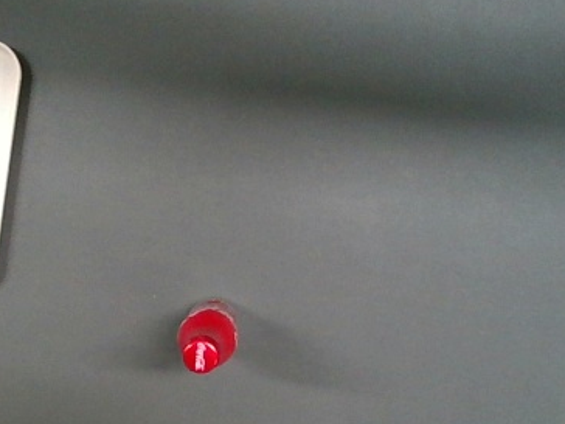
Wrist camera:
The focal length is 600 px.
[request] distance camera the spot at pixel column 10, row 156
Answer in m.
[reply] 0.615
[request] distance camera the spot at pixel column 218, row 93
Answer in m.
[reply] 0.631
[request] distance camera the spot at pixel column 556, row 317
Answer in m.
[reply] 0.643
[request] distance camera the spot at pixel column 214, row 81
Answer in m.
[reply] 0.632
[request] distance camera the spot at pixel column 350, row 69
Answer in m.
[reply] 0.641
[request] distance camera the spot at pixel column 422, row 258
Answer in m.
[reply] 0.636
